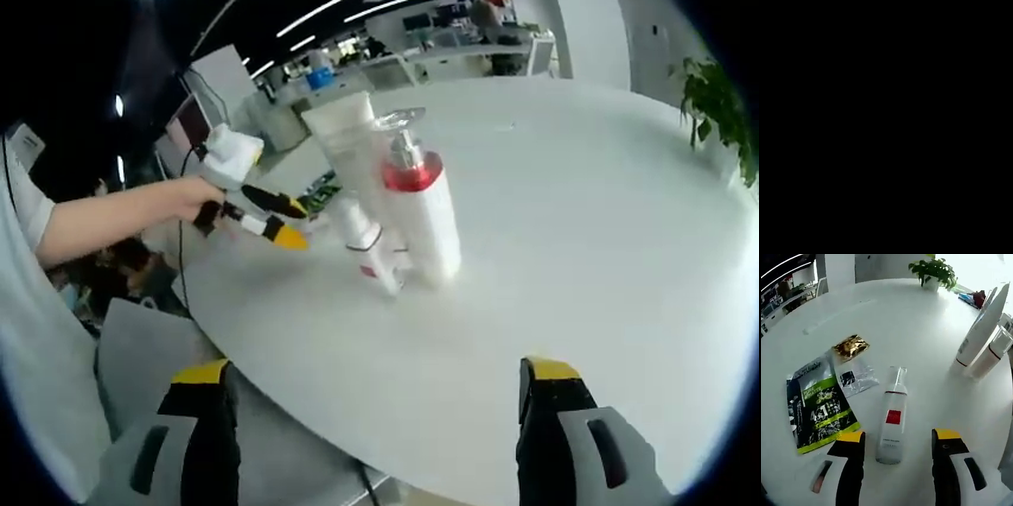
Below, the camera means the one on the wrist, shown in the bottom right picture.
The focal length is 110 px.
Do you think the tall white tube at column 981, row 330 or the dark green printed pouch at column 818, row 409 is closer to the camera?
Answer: the tall white tube
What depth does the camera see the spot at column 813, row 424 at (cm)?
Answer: 12.9 cm
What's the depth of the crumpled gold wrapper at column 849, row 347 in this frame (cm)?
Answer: 20.8 cm
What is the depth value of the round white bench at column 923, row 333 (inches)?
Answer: 9.5 in
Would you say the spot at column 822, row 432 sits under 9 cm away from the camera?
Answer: no
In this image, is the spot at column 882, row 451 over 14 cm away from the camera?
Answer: no
